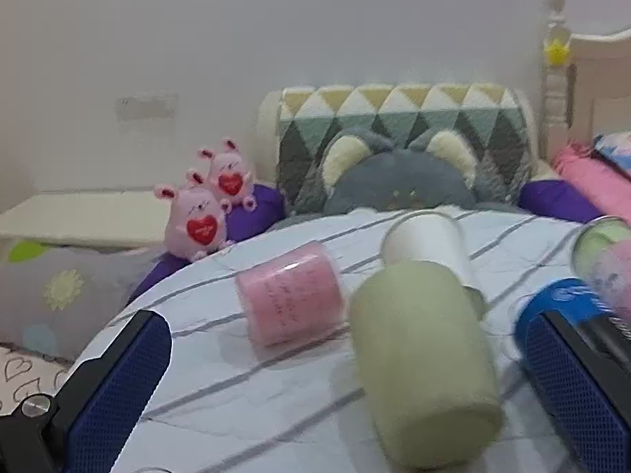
If this camera image were flipped horizontally twice, which side of the pink cup at (291, 295) would the white cup at (430, 235) be on: right or left?

right

Going sideways from the right border of the picture to the pink cup at (291, 295), would the path cross the white cup at (430, 235)'s horizontal position?

yes

